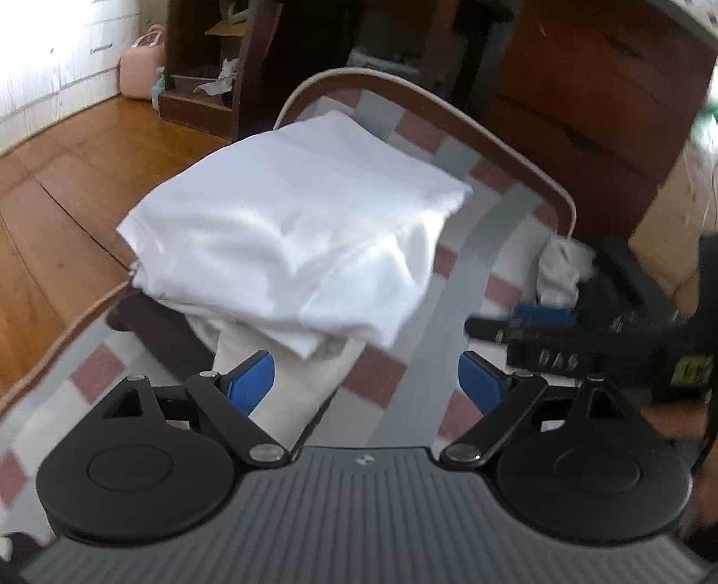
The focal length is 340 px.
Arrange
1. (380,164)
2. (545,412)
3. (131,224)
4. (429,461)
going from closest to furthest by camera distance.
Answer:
(429,461)
(545,412)
(131,224)
(380,164)

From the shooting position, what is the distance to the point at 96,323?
34.7cm

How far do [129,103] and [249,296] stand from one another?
1199 mm

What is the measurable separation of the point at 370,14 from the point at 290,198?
762 mm

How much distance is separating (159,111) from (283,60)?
43.0 centimetres

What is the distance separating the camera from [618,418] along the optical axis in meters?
0.066

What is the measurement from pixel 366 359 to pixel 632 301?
1.232 feet

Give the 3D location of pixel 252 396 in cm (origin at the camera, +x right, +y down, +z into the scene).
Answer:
(-4.3, 4.3, 11.9)

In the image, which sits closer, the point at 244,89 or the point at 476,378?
the point at 476,378

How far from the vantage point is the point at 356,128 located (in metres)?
0.426

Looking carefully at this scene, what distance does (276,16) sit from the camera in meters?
0.457

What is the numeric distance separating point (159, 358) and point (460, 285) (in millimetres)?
423

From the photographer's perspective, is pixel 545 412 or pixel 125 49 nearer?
pixel 545 412

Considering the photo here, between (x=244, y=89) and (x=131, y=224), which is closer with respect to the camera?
(x=131, y=224)

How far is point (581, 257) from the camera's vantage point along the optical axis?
472mm

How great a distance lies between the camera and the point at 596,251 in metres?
0.459

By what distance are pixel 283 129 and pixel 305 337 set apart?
0.291 meters

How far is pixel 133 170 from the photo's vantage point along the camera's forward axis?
60.2 cm

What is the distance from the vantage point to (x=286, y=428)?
0.224m

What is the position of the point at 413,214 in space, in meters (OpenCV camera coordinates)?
(0.044, -0.064, 0.299)

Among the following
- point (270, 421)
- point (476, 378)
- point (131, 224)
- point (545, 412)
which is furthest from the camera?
point (131, 224)

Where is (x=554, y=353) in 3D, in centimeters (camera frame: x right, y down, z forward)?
(10.3, 3.7, 15.9)

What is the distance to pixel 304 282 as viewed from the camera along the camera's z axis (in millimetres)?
239
